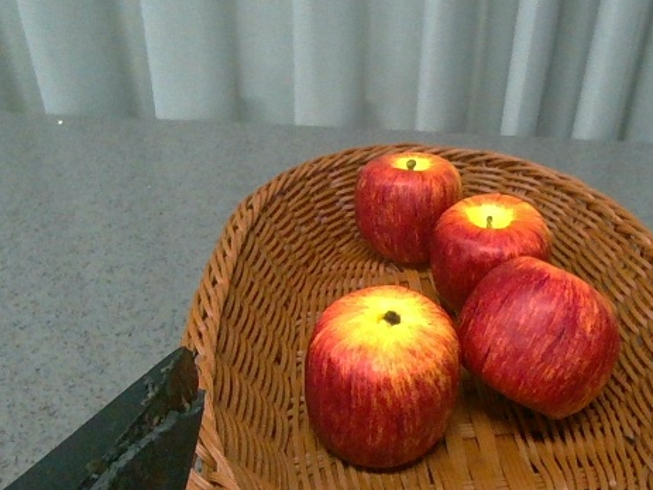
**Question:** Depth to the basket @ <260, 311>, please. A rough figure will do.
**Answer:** That's 30 cm.

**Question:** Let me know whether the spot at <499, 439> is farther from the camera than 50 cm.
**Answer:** no

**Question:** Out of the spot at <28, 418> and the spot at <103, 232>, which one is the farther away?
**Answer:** The spot at <103, 232> is farther.

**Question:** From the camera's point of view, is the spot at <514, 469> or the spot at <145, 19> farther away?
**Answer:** The more distant is the spot at <145, 19>.

